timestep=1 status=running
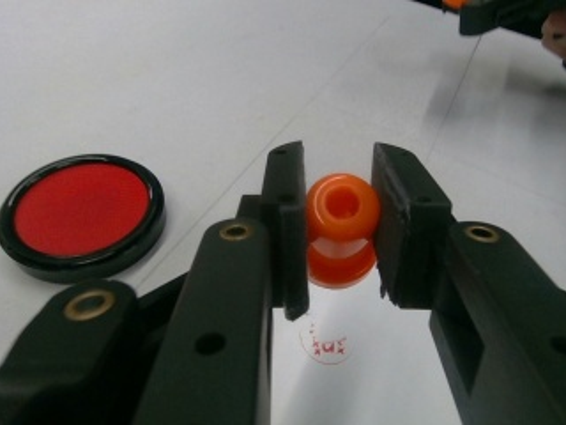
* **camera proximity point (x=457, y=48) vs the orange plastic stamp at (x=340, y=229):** The orange plastic stamp at (x=340, y=229).
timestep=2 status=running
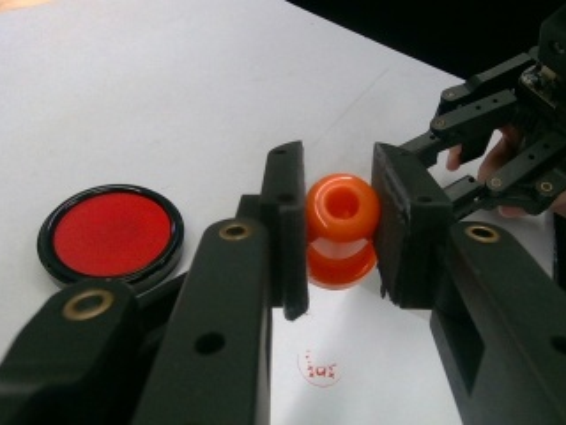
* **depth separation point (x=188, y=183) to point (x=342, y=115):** 8.9 centimetres.
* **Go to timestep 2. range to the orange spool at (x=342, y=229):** 9.4 centimetres.
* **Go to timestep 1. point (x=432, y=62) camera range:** 33.2 centimetres.
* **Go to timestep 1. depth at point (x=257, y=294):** 5.7 centimetres.
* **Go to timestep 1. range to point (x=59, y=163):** 19.5 centimetres.
